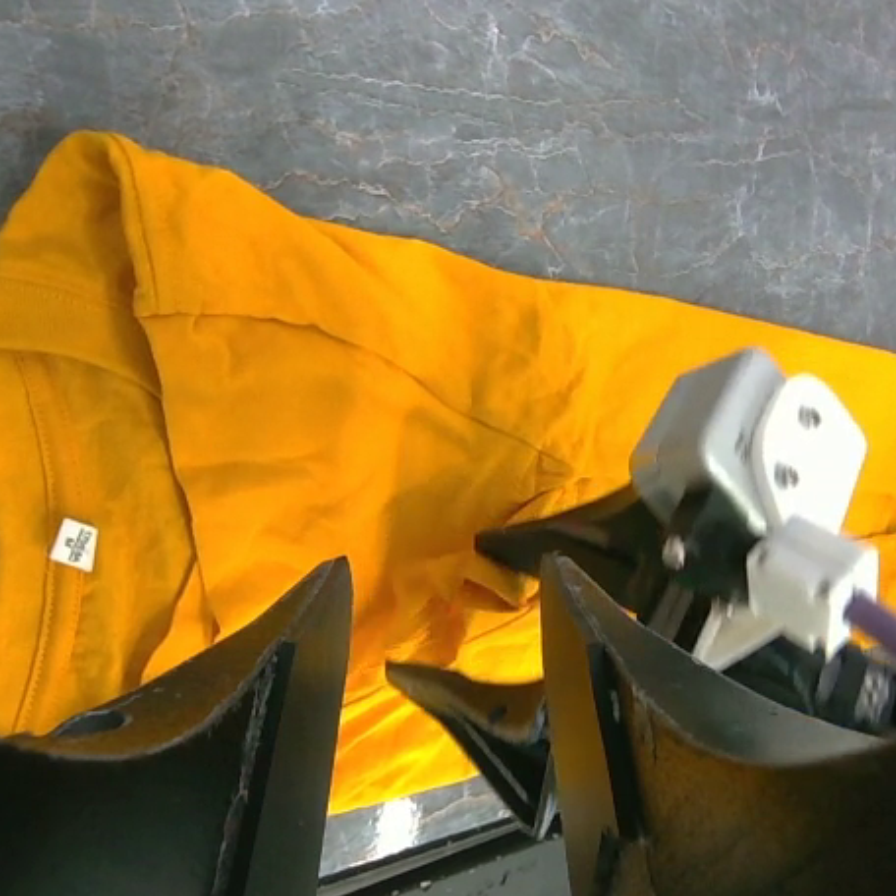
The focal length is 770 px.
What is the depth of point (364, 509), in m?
0.306
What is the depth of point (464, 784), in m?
0.385
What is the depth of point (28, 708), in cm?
25.2
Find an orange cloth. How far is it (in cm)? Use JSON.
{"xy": [258, 392], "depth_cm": 26.4}
